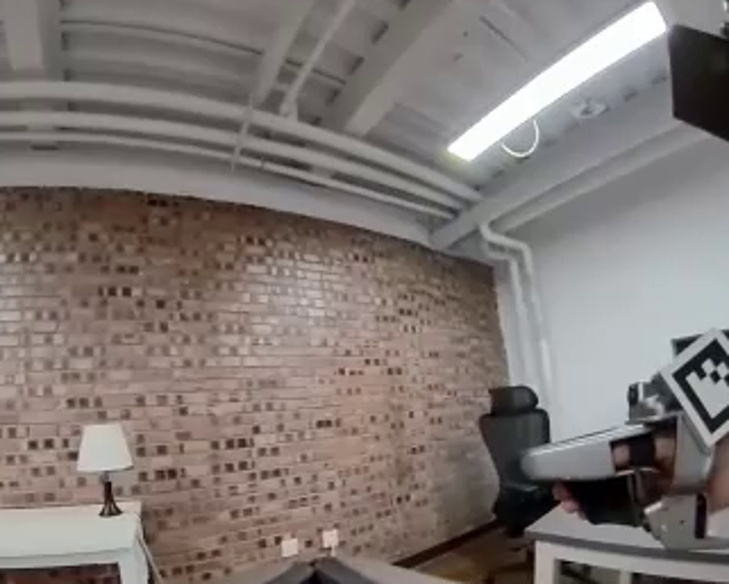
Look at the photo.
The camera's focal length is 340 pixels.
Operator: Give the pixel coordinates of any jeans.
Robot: No jeans in view, so I can't say.
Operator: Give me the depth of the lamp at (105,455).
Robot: about 88 centimeters
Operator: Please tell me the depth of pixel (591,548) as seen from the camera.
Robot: about 58 centimeters
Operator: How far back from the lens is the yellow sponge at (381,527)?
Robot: There isn't a yellow sponge in this view.
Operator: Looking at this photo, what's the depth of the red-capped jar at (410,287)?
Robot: I can't spot any red-capped jar.
